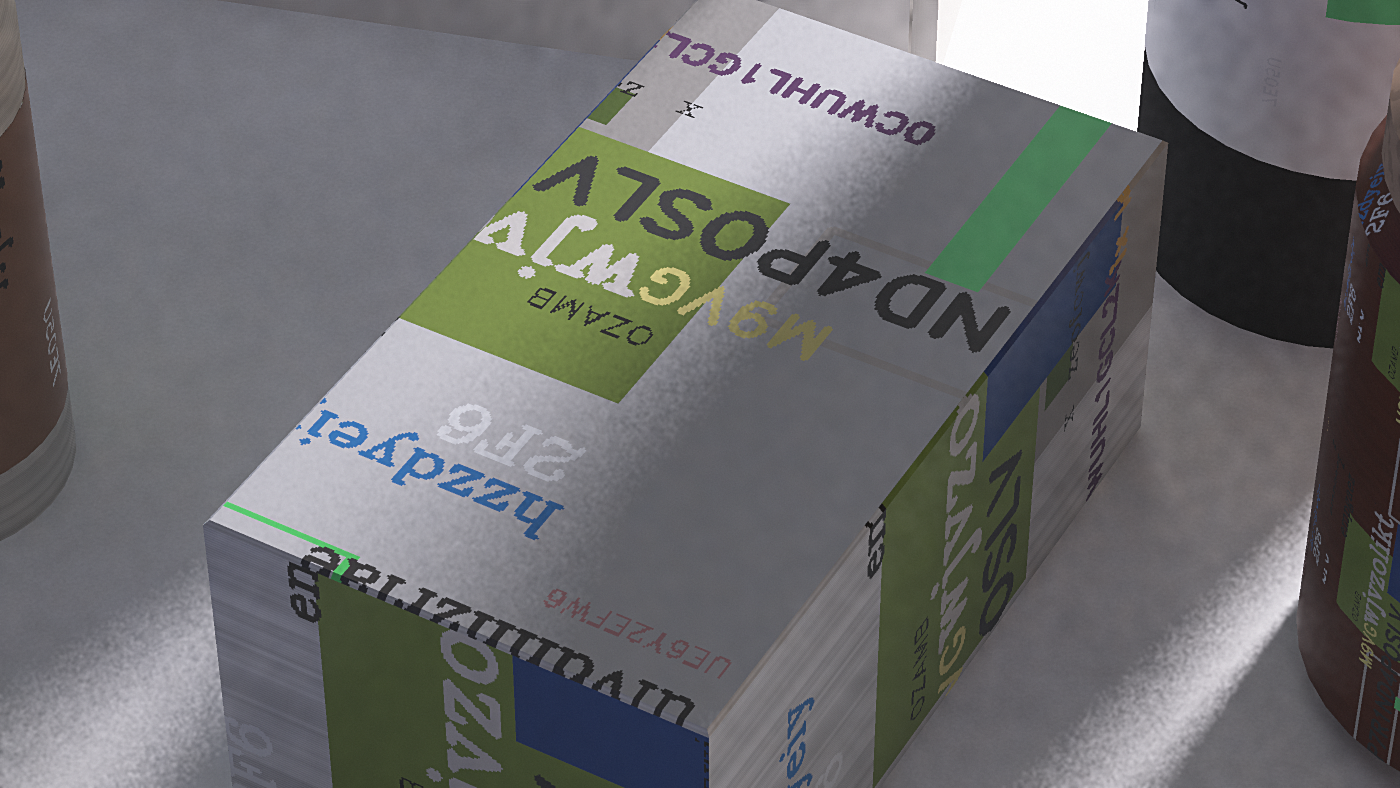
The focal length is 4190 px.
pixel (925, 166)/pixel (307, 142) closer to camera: pixel (925, 166)
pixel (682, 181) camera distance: 697 mm
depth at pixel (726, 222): 689 mm
